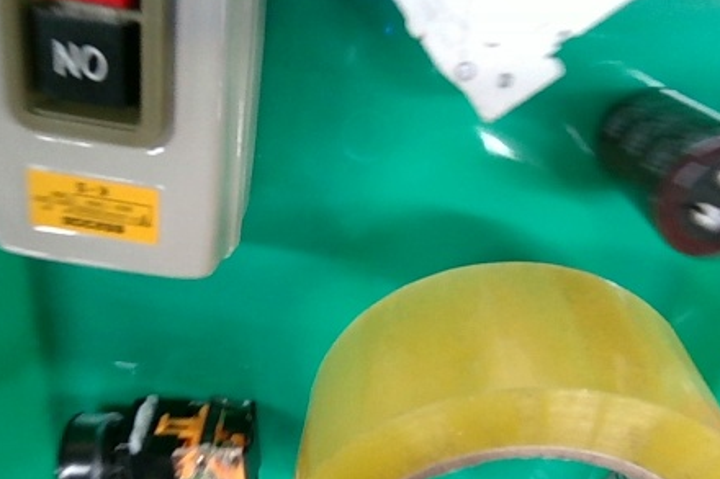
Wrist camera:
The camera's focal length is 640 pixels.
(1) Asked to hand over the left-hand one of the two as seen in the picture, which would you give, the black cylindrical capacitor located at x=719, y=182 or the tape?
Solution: the tape
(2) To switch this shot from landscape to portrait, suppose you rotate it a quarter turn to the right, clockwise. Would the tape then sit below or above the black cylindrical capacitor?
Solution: above
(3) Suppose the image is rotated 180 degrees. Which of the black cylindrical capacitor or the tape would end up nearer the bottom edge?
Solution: the black cylindrical capacitor
